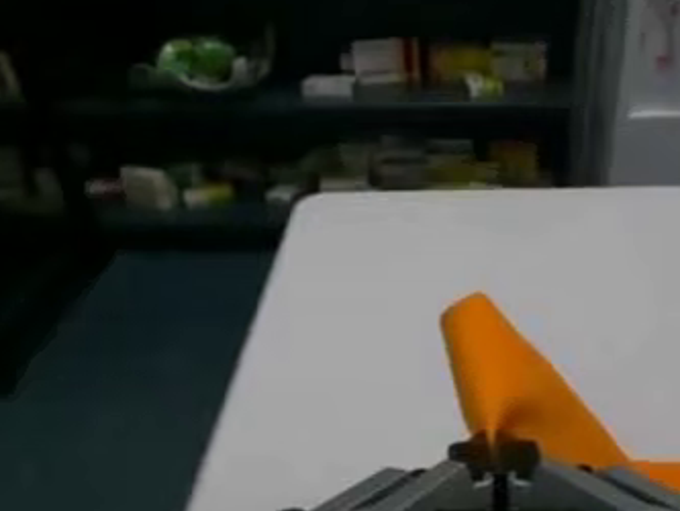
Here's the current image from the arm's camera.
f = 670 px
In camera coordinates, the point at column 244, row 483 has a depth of 0.41 m.
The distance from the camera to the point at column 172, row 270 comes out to 2.05 m.
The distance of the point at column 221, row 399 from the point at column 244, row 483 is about 1.22 m.
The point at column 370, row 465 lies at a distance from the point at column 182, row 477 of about 1.13 m.
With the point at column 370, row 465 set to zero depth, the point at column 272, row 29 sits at 1.53 m.
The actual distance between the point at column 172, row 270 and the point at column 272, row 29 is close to 0.74 m.
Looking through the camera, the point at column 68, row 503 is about 1.41 m away.
